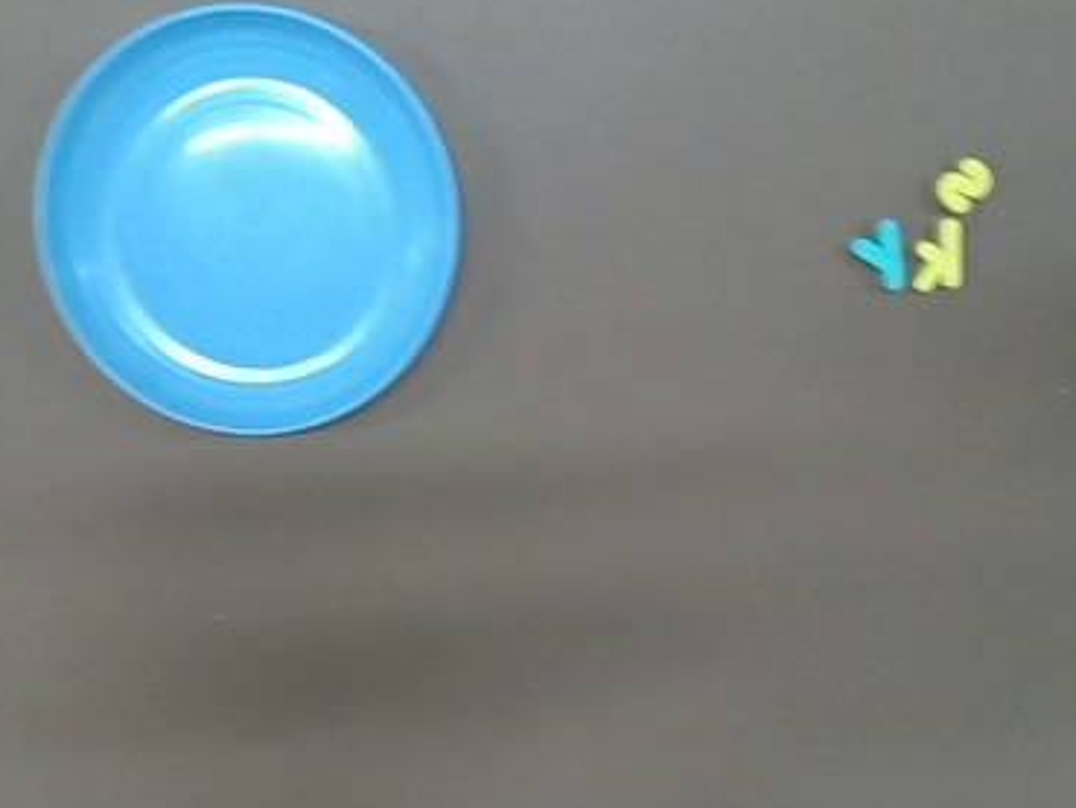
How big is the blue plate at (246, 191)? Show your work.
Physical span ≈ 20.1 cm
Edges: (94, 65), (401, 372)
Span in pixels = √((401 - 94)² + (372 - 65)²) = 434 px
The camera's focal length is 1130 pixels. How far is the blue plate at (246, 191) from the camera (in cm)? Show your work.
Distance from the camera = focal length · physical span / span in pixels = 1130 · 20.1 / 434 = 52.3 cm
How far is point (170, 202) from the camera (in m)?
0.543
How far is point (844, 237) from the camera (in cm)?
56.1
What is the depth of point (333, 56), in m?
0.519
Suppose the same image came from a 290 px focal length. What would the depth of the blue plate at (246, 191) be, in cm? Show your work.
Distance from the camera = focal length · physical span / span in pixels = 290 · 20.1 / 434 = 13.4 cm
